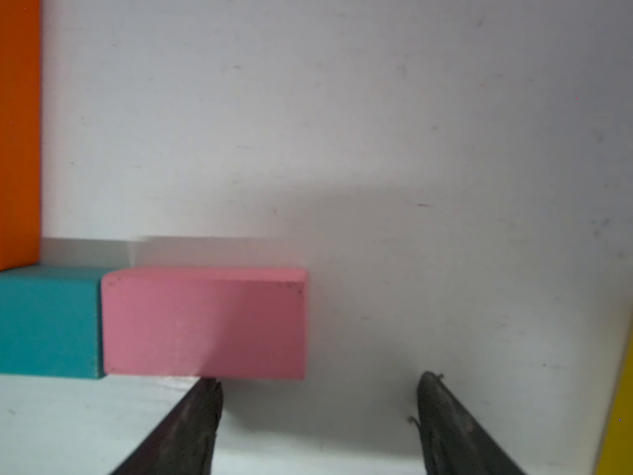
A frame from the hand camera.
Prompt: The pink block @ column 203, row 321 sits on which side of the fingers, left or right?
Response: Left for the pink block @ column 203, row 321.

